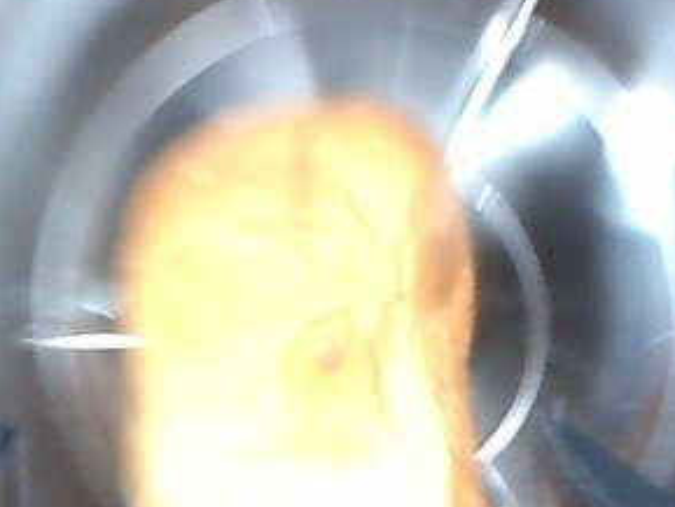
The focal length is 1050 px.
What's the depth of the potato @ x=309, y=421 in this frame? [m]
About 0.134 meters.
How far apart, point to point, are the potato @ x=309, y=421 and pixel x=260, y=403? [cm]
About 0.7 centimeters.
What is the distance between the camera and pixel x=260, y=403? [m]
About 0.135 meters.
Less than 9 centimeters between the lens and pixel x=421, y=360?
No.
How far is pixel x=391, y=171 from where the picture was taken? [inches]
About 5.4 inches.
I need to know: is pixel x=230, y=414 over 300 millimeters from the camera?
No.
